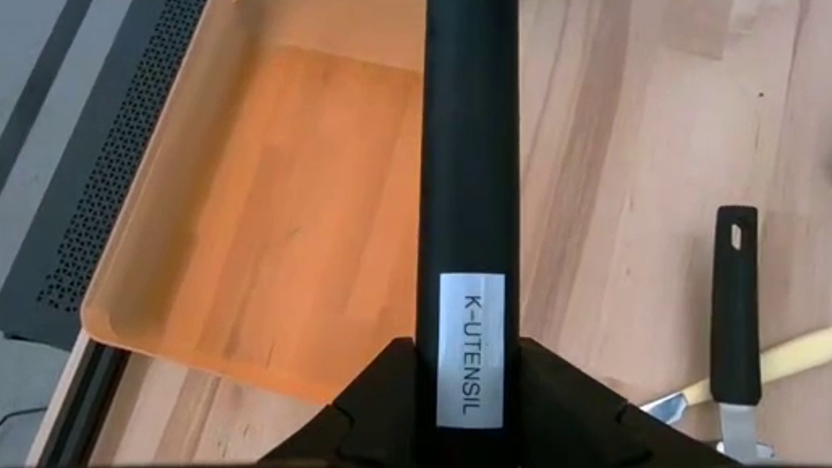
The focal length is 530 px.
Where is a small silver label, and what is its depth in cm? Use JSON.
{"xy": [471, 302], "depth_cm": 9.5}
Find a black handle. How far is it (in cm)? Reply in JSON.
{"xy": [734, 280], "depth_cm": 31.2}
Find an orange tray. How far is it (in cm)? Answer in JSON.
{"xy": [253, 285], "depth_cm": 35.9}
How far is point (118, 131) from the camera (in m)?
0.582
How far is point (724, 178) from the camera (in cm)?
35.7
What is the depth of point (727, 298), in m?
0.311
